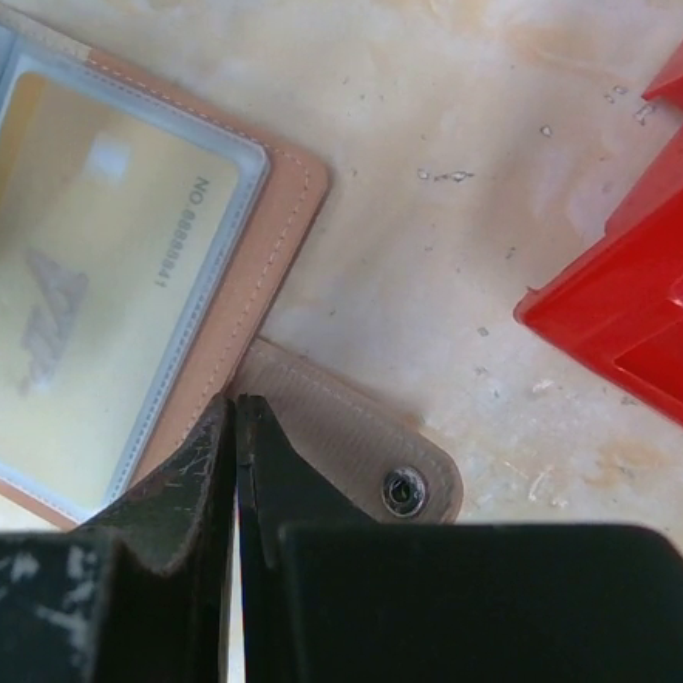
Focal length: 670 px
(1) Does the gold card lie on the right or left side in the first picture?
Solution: left
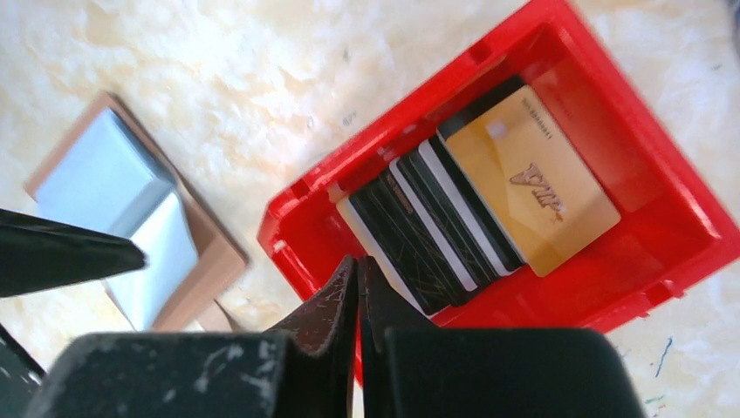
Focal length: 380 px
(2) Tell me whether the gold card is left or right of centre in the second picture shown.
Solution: right
